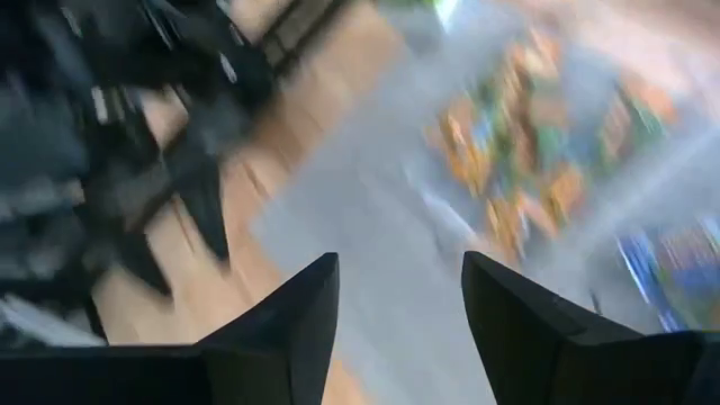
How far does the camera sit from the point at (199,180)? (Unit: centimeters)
Roughly 28cm.
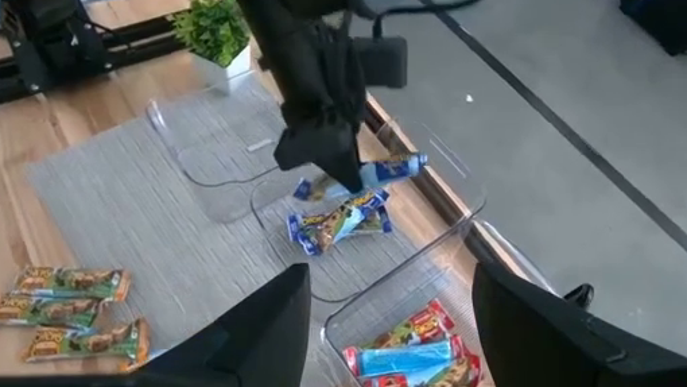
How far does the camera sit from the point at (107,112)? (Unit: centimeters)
Roughly 69cm.
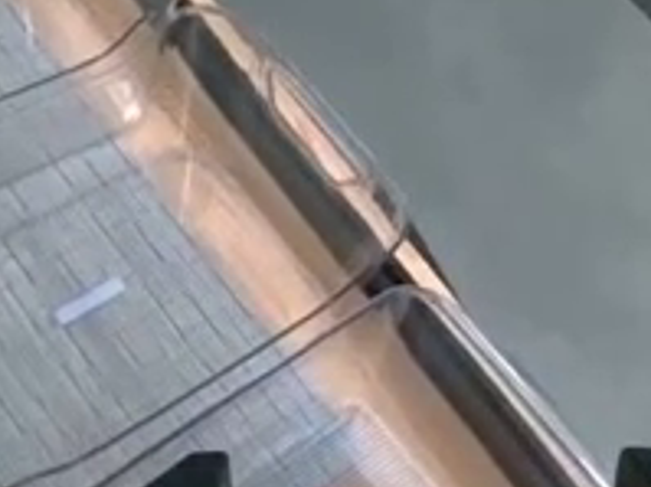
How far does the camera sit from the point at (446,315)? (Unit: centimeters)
Roughly 55cm.
